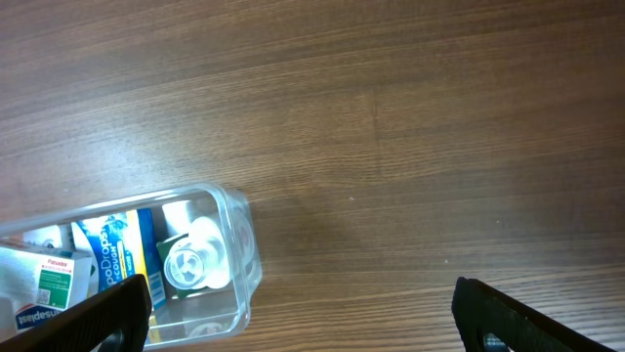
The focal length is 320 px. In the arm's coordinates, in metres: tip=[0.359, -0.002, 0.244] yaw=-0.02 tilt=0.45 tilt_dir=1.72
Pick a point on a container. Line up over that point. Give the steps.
Container: at (202, 316)
Where the gripper would land: (328, 211)
Gap right in the picture ~ -0.138 m
Gap up in the picture ~ -0.118 m
Picture right, in the arm's axes = (cos(yaw), sin(yaw)) = (cos(-0.02), sin(-0.02)) = (1.000, -0.020)
Picture up, in the arm's axes = (-sin(yaw), cos(yaw)) = (0.020, 1.000)
Move = gap right * picture right + gap up * picture up = -0.138 * (1.000, -0.020) + (-0.118) * (0.020, 1.000) = (-0.140, -0.115) m
New position = tip + move = (0.359, -0.002) + (-0.140, -0.115) = (0.219, -0.117) m
Distance to move = sqrt((-0.140)**2 + (-0.115)**2) = 0.181 m
Lined up to begin with (within 0.02 m)? 0.181 >= 0.02, so no
